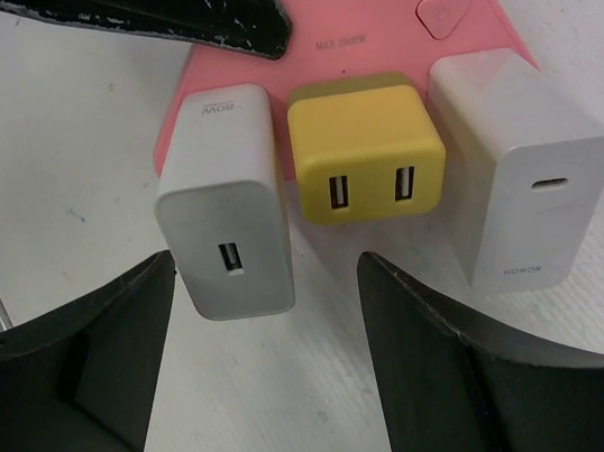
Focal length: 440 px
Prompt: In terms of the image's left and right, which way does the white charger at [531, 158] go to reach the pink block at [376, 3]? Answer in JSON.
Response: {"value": "left"}

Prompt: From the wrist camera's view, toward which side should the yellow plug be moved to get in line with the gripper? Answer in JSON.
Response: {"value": "left"}

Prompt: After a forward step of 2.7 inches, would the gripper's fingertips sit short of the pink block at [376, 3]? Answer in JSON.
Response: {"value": false}

